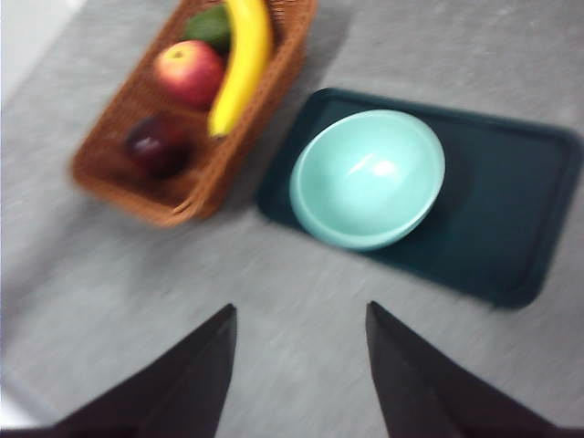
> what sideways move puts the gripper in line with the green fruit at x=210, y=26?
Roughly 10.2 cm left.
> how much to nudge the hand left or right for the plum at x=156, y=143
Around 14.9 cm left.
> gripper pushed 100 cm where it points... still short of the green fruit at x=210, y=26?
no
